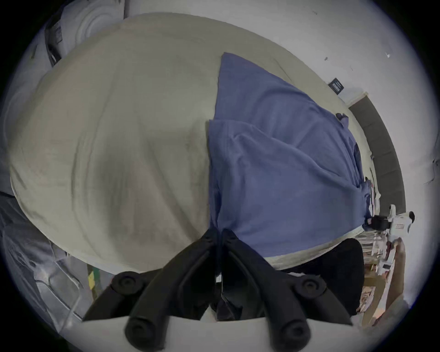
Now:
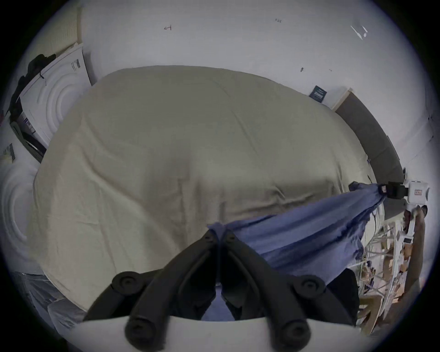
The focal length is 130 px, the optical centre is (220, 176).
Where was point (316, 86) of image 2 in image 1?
[335, 79]
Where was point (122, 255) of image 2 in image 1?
[127, 89]
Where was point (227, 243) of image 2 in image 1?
on the gripper
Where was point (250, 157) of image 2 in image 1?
[283, 76]
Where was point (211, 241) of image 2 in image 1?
on the gripper
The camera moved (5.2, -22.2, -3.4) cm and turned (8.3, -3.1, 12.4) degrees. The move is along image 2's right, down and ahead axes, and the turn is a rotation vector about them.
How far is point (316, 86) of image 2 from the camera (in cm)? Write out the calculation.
In image 1: (335, 79)
Lens distortion: too large to triangulate
Estimated depth ≈ 75.7 cm
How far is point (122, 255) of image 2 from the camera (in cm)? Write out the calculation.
In image 1: (127, 89)
Lens distortion: too large to triangulate
Estimated depth ≈ 17.2 cm
